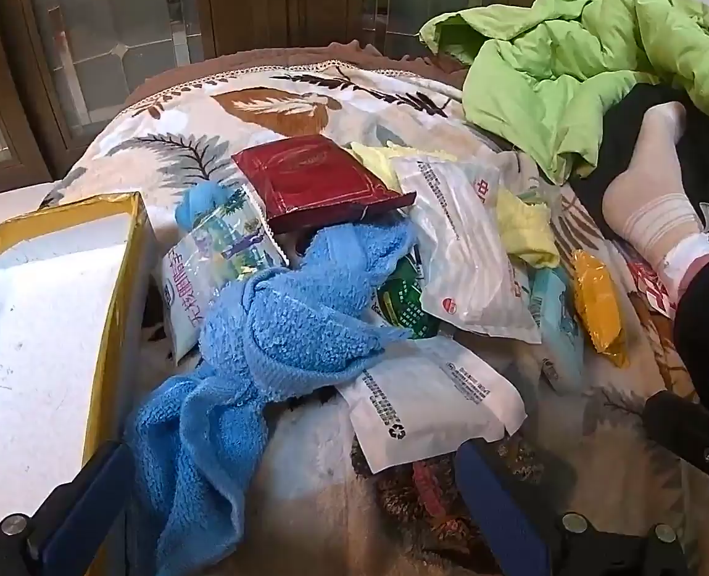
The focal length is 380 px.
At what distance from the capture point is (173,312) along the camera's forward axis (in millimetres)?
188

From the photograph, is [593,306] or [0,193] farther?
[0,193]

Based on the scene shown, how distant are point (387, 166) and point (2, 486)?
31.0 centimetres

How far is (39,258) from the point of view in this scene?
213mm

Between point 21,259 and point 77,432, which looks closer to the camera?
point 77,432

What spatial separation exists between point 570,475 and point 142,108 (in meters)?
0.56

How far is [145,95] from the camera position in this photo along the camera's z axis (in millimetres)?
435

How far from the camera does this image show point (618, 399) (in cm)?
21.0

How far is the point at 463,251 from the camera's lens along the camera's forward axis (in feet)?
0.64

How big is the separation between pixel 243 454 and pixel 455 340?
0.13 meters

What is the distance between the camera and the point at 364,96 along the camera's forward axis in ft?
1.37

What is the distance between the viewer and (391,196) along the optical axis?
0.708 ft

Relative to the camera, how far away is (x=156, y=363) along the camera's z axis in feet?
0.60

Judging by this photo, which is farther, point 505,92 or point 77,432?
point 505,92

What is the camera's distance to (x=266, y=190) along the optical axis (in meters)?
0.23

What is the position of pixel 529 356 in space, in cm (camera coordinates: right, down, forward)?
(10.4, 3.7, 20.5)

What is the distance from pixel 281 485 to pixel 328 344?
71 millimetres

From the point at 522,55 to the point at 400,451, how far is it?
542 mm

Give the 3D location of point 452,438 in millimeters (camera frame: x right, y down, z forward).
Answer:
(39, 56, 135)

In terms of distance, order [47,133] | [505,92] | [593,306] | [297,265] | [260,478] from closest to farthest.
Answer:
[260,478] → [297,265] → [593,306] → [505,92] → [47,133]

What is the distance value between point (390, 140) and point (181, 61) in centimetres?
85.5

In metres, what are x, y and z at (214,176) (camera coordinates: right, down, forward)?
(-0.113, -0.095, 0.292)

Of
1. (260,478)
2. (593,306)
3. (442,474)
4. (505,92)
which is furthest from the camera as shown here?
(505,92)
